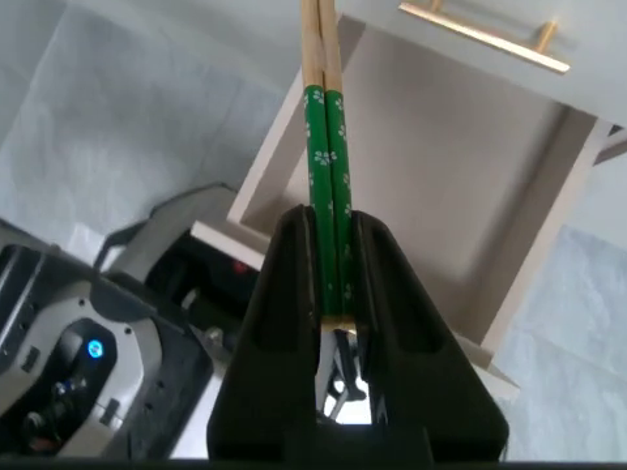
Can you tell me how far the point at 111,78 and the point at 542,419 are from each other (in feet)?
4.490

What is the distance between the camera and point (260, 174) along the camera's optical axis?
1.759ft

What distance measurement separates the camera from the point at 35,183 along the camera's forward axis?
117.0 centimetres

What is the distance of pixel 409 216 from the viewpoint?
650mm

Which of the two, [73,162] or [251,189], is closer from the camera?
[251,189]

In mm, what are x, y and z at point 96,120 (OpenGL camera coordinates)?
(-593, 312, -1141)

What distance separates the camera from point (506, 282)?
51.7cm

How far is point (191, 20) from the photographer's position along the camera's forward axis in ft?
2.309

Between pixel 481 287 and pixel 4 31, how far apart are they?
3.950 ft

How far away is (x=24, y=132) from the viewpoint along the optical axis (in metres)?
1.172

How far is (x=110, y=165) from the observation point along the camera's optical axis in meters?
1.136

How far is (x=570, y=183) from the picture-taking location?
19.35 inches

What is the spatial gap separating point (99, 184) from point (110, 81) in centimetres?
28.0

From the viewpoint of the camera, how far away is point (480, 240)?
0.636 meters

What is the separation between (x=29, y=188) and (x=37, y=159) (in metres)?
0.084

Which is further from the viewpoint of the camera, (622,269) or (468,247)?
(622,269)

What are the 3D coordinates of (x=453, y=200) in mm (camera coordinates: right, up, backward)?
(209, 52, -643)

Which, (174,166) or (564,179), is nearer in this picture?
(564,179)

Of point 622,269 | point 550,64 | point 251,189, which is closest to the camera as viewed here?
point 550,64

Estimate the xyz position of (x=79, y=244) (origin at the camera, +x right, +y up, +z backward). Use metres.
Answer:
(-0.647, -0.027, -1.155)

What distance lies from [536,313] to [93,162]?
1178 mm

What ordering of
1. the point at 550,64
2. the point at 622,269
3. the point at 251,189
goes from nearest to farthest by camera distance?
the point at 550,64, the point at 251,189, the point at 622,269

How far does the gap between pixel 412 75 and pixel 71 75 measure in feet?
3.191
